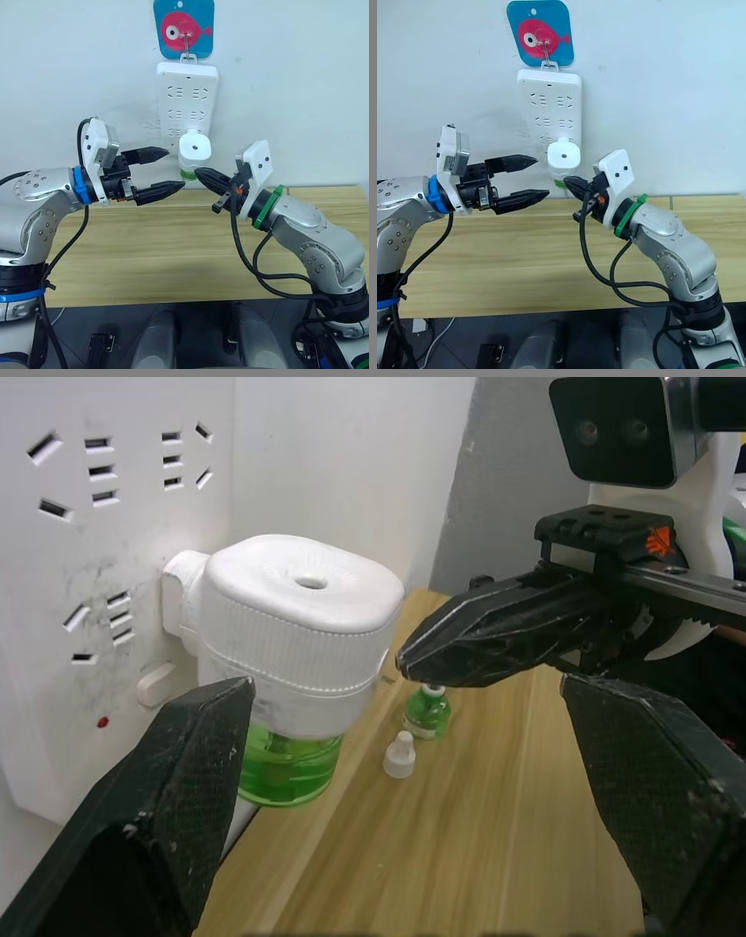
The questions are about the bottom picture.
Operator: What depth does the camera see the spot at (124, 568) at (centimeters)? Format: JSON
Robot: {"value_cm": 14.3}
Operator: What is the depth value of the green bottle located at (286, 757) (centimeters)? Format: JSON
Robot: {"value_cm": 16.6}
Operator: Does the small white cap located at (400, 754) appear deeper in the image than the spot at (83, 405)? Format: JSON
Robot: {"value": true}
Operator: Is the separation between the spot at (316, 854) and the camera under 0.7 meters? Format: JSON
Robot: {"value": true}
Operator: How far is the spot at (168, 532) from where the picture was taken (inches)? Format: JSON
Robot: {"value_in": 6.1}
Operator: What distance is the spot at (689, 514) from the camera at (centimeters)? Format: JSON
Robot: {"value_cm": 15.9}
